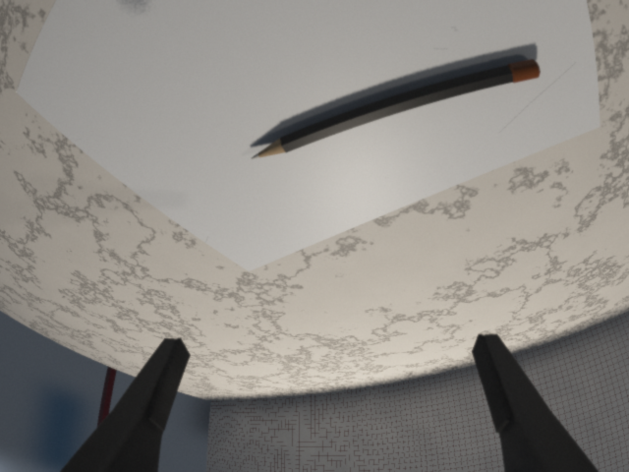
**Between the pencil near [404, 103] and the point at [530, 292], what's the distance? Reply in plain English.**
The vector from the pencil near [404, 103] to the point at [530, 292] has a length of 249 millimeters.

**Guess how far the pencil near [404, 103] is from the lens. Reply in plain English.**
The range from the camera to the pencil near [404, 103] is 121 millimeters.

**How far away from the viewer does the point at [97, 10] sit? Reply in plain English.**
Relative to the camera, the point at [97, 10] sits at a depth of 93 millimeters.

